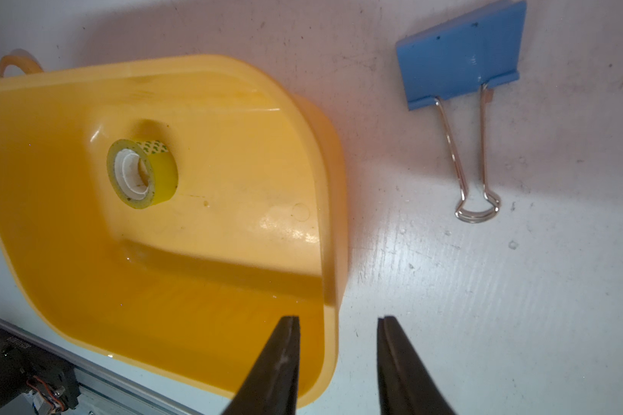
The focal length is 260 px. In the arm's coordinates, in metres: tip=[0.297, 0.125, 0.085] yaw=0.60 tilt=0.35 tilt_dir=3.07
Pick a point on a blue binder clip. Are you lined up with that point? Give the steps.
Blue binder clip: at (460, 58)
Where the gripper would land: (380, 241)
Gap right in the image ≈ 0.036 m
Gap up in the image ≈ 0.097 m
Image right, in the arm's axes = (cos(yaw), sin(yaw)) = (cos(0.60), sin(0.60)) = (0.825, 0.565)
Image up, in the arm's axes = (-sin(yaw), cos(yaw)) = (-0.565, 0.825)
Move = gap right × image right + gap up × image up = 0.036 × (0.825, 0.565) + 0.097 × (-0.565, 0.825) = (-0.025, 0.100) m
New position = tip + move = (0.297, 0.125) + (-0.025, 0.100) = (0.272, 0.225) m
Length of the move = √((-0.025)² + 0.100²) = 0.103 m
Lined up (within 0.02 m)? 0.103 ≥ 0.02, so no
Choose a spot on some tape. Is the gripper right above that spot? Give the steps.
Tape: at (145, 155)
Where the gripper would land: (380, 241)
Gap right in the image ≈ -0.163 m
Gap up in the image ≈ 0.047 m
Image right, in the arm's axes = (cos(yaw), sin(yaw)) = (cos(0.60), sin(0.60)) = (0.825, 0.565)
Image up, in the arm's axes = (-sin(yaw), cos(yaw)) = (-0.565, 0.825)
Move = gap right × image right + gap up × image up = -0.163 × (0.825, 0.565) + 0.047 × (-0.565, 0.825) = (-0.161, -0.053) m
New position = tip + move = (0.297, 0.125) + (-0.161, -0.053) = (0.136, 0.072) m
Length of the move = √((-0.161)² + (-0.053)²) = 0.169 m
Lined up (within 0.02 m)? 0.169 ≥ 0.02, so no
